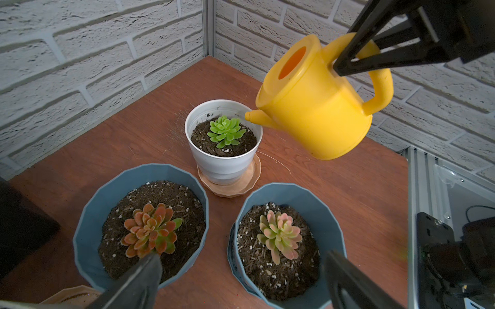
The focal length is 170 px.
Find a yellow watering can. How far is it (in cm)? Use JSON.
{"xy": [310, 103], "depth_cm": 17.9}
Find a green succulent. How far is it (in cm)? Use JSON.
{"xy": [225, 132], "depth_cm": 31.4}
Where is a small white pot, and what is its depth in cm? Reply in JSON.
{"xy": [222, 170], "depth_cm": 29.5}
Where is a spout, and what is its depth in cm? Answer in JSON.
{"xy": [256, 116], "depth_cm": 23.4}
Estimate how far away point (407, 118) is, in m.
0.492
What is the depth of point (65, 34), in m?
0.317
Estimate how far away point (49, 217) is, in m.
0.278
